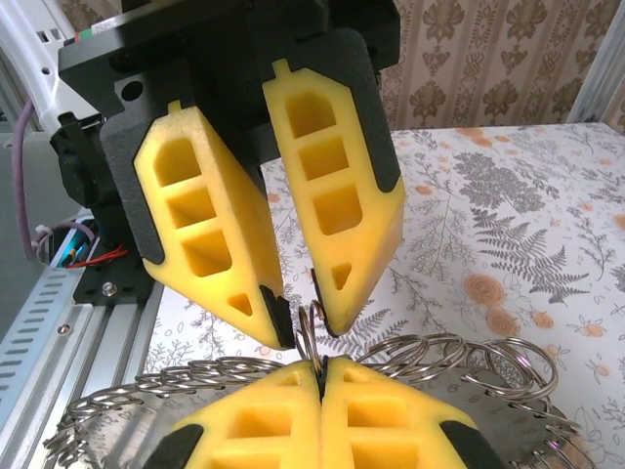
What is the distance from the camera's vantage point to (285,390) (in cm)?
7.4

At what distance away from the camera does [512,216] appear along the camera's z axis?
1.546ft

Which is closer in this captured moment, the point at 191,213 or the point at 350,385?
the point at 350,385

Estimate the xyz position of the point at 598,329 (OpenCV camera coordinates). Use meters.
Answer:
(0.260, 0.088, 0.346)

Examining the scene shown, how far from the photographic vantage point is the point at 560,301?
1.216 feet

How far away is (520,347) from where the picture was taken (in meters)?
0.330

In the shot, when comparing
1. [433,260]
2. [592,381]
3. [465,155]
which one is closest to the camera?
[592,381]

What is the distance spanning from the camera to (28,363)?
0.320 m

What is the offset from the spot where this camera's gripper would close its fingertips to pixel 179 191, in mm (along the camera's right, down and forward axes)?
(-35, -46, 1)

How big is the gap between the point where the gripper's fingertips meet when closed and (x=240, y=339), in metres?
0.261

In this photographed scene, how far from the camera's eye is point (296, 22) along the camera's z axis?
0.092 meters

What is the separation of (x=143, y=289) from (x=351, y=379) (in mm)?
341

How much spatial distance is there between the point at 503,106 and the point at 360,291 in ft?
2.538

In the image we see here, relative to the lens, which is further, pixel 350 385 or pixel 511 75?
pixel 511 75

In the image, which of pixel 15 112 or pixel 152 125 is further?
pixel 15 112

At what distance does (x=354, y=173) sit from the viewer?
0.090 m

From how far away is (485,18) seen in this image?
2.047ft

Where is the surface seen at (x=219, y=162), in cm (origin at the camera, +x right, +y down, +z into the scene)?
(-2.4, -1.8, 9.5)

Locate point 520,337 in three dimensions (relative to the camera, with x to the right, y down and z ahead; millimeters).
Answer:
(184, 93, 340)

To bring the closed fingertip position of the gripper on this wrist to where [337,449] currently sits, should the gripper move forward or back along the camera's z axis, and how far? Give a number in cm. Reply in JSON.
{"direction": "back", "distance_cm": 3.7}

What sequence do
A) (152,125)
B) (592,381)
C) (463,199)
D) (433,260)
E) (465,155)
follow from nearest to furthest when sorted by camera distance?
1. (152,125)
2. (592,381)
3. (433,260)
4. (463,199)
5. (465,155)

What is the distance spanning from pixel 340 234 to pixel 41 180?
594 millimetres

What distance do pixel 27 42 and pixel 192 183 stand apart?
1.054 ft

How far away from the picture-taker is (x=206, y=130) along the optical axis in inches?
3.75

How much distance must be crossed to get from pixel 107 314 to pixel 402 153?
0.451 metres

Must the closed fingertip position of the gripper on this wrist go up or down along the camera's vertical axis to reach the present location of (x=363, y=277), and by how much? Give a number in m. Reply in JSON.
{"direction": "up", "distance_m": 0.025}

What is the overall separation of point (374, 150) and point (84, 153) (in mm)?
320
